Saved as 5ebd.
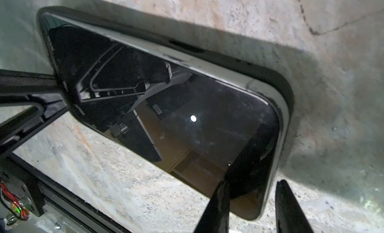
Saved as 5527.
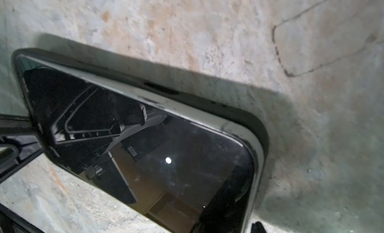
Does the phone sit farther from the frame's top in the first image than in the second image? no
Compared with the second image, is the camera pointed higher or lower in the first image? lower
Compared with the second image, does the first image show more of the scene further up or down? down
